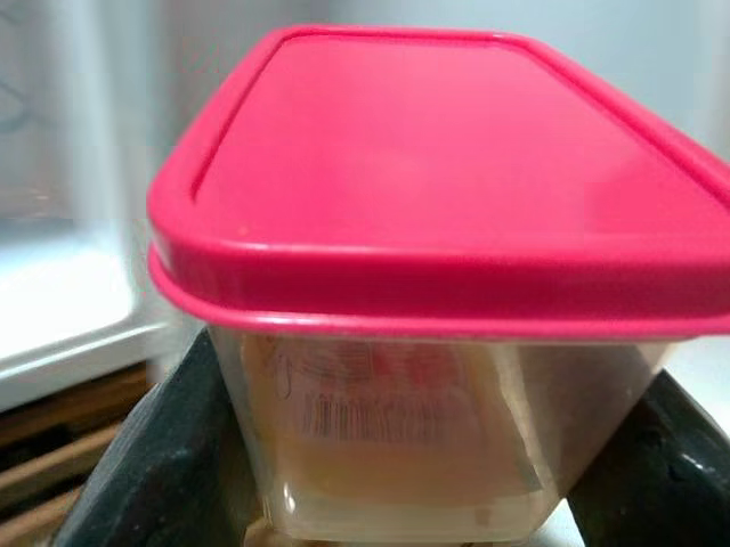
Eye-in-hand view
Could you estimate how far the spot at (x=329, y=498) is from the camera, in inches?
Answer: 2.8
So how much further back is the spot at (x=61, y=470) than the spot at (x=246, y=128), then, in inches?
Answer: 6.4
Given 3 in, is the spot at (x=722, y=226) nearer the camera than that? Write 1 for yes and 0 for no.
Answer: 1
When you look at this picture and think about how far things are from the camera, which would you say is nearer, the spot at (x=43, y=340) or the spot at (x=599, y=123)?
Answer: spot at (x=599, y=123)
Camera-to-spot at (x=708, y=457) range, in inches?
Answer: 2.2
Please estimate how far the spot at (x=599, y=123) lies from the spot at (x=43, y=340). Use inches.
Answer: 11.1
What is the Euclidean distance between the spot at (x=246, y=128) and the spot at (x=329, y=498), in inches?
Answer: 2.2
